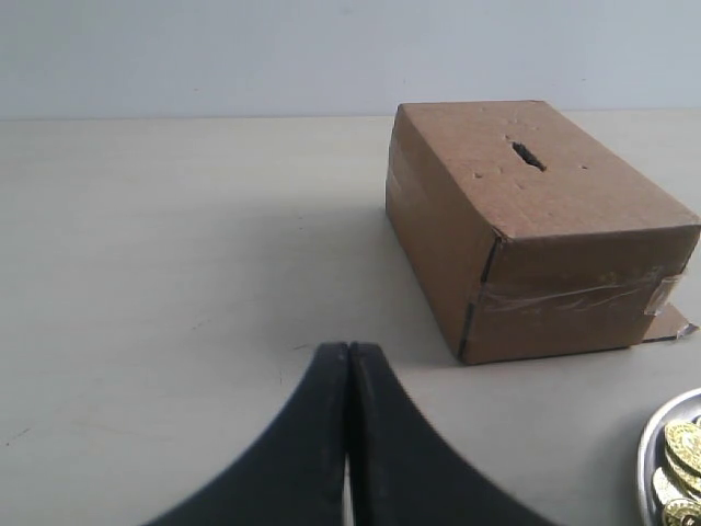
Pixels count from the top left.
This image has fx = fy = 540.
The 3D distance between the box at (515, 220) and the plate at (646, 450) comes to 14 cm.
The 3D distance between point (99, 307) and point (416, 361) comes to 22 cm.
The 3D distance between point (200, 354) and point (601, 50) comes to 63 cm.
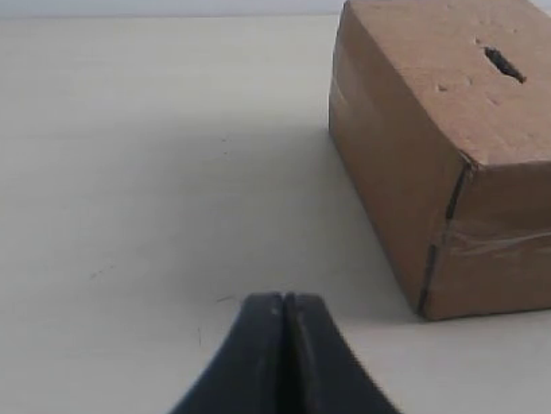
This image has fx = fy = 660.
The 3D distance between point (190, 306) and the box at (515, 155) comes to 18 cm.
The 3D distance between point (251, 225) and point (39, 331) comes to 13 cm.
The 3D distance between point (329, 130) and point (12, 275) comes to 24 cm.
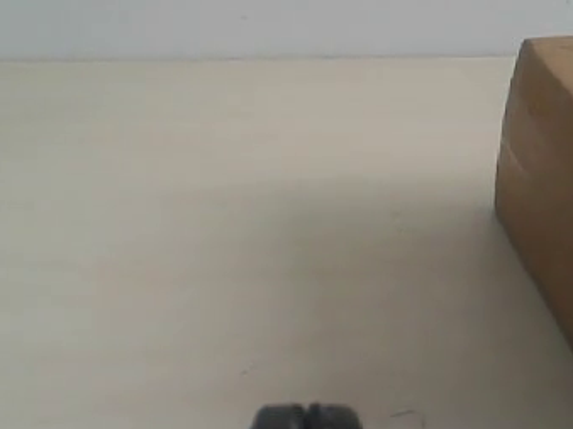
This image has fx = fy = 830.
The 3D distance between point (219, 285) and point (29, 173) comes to 17 cm.
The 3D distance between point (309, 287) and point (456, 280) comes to 8 cm.
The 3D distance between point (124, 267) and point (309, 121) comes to 20 cm.
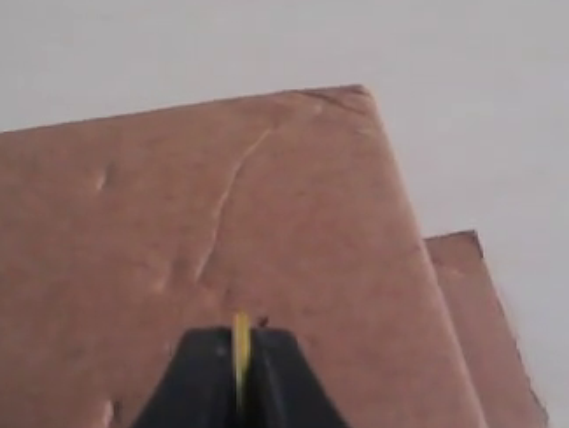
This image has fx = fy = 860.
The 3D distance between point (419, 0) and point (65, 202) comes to 23 cm.
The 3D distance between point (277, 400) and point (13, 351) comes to 9 cm.
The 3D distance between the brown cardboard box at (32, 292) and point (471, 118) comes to 21 cm.
